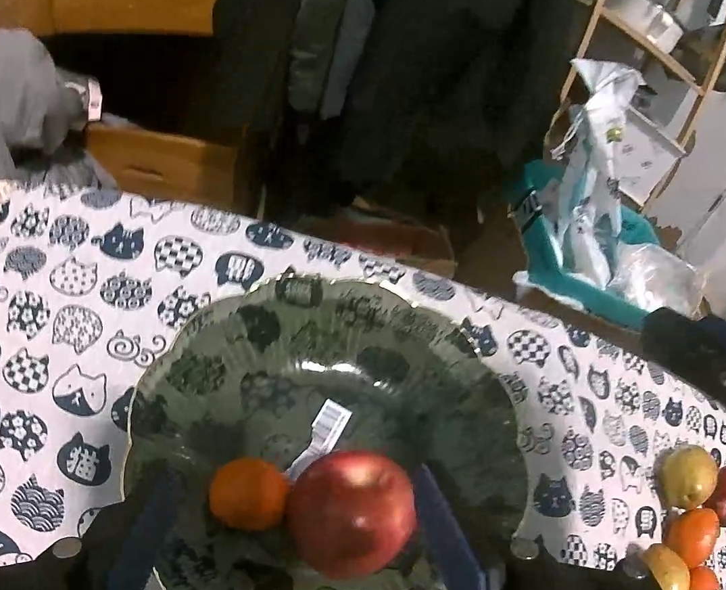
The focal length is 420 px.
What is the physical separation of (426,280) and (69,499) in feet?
1.074

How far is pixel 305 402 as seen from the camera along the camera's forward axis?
11.15 inches

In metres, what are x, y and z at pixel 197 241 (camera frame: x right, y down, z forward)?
(-0.135, -0.047, 0.323)

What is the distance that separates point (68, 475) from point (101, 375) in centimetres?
7.7

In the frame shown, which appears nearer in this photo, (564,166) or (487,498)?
(487,498)

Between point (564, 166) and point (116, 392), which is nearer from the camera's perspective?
point (116, 392)

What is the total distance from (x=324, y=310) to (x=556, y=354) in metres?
0.214

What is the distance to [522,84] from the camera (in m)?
0.491

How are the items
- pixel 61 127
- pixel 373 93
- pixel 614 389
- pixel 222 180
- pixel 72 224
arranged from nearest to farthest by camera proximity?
pixel 72 224, pixel 614 389, pixel 373 93, pixel 61 127, pixel 222 180

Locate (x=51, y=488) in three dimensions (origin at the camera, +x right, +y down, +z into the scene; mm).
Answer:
(-196, 119, 187)

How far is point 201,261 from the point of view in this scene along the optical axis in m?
0.318

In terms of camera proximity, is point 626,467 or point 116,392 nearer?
point 116,392

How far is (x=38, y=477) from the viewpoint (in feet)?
0.615

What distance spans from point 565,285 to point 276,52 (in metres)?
0.473

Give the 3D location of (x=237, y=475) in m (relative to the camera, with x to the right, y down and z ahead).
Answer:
(-0.066, 0.096, 0.200)

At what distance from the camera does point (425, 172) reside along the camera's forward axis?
2.157 feet

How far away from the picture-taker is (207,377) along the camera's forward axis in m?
0.273

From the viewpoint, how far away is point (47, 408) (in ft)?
0.714

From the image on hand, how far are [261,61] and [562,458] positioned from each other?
1.789 ft

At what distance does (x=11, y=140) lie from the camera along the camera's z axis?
42.6 centimetres

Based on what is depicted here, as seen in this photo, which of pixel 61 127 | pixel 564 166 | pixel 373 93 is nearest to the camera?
pixel 373 93

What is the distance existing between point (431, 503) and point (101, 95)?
35.03 inches

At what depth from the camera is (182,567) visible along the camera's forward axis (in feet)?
0.624
